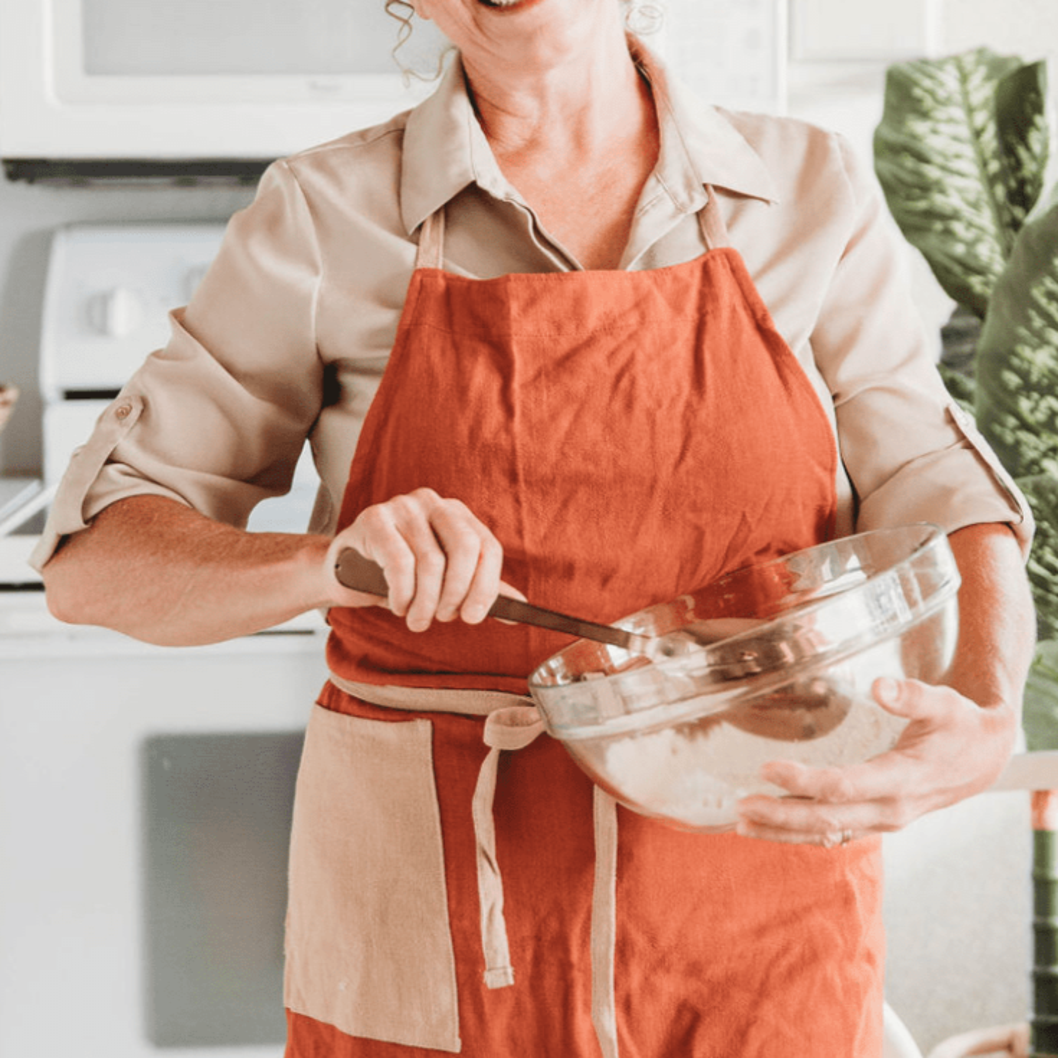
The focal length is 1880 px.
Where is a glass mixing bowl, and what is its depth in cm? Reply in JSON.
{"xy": [757, 674], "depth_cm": 98.1}
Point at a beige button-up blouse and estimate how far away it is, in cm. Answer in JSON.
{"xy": [359, 271], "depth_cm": 118.7}
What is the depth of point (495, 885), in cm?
111.9
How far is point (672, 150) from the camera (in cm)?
120.4
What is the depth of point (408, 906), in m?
1.16
